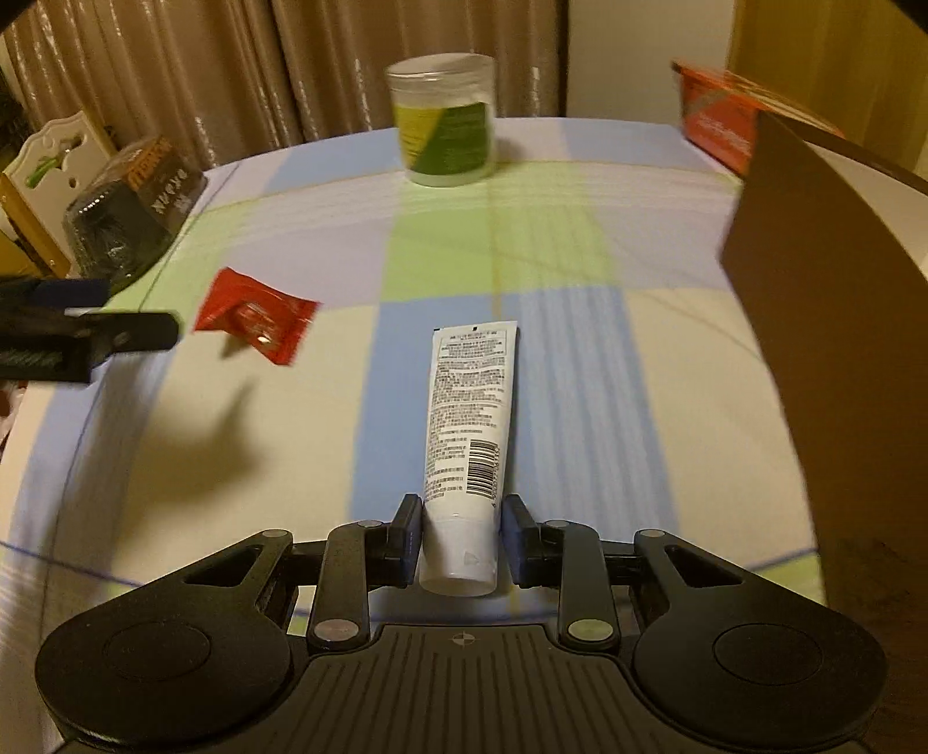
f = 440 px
Need to know the nearer one: the box at pixel column 723, row 103 or the white tube at pixel column 471, row 357.
=> the white tube
How wide does the white tube at pixel column 471, row 357 measure?
=> about 0.028 m
